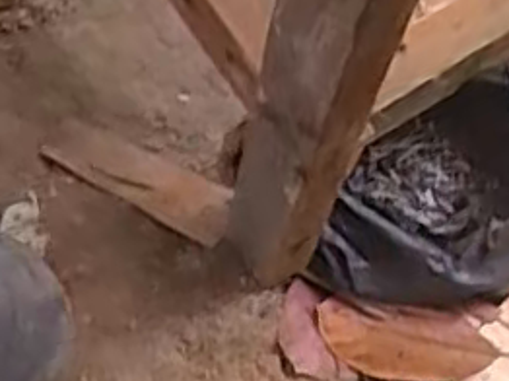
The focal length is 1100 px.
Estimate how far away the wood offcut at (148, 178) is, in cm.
80.3
